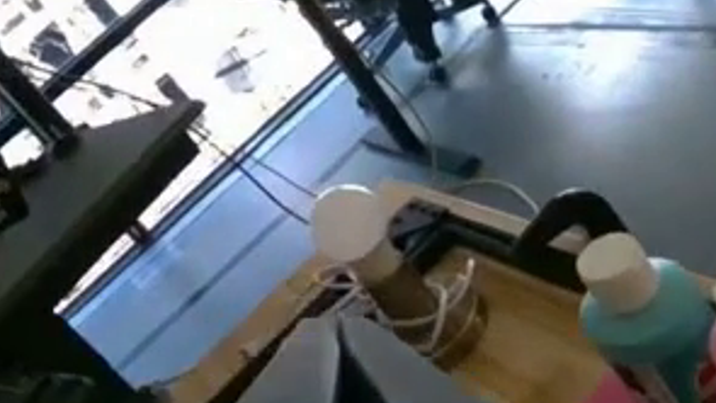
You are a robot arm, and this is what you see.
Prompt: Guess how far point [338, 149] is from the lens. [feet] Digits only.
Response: 10.7

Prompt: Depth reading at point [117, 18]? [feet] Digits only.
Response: 11.4

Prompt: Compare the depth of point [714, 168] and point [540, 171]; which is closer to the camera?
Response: point [714, 168]

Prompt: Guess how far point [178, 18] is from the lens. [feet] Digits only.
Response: 11.7

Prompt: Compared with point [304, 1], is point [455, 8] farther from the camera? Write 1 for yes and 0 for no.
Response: 1

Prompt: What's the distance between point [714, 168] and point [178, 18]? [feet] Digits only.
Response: 8.0

